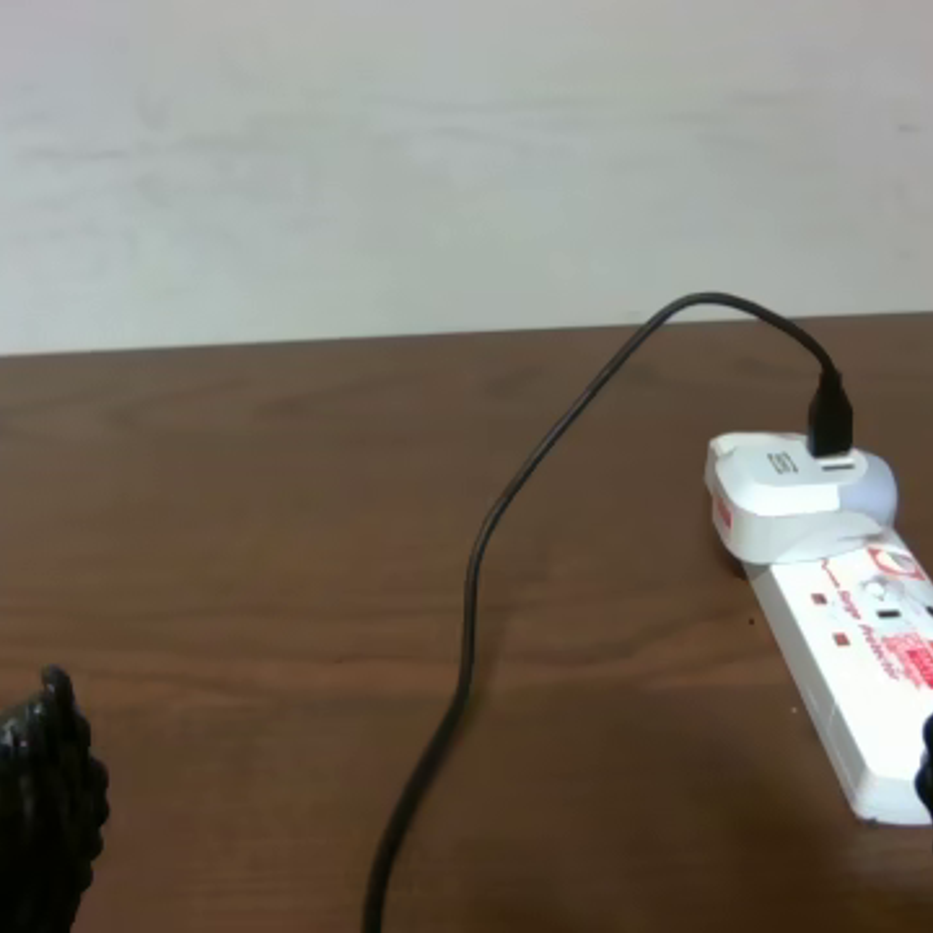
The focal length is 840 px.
the white adapter block at [872, 633] offset from the jaw tips along pointing direction: 0.17 m.
the white adapter block at [872, 633] lateral offset from jaws: Right: 0.13 m.
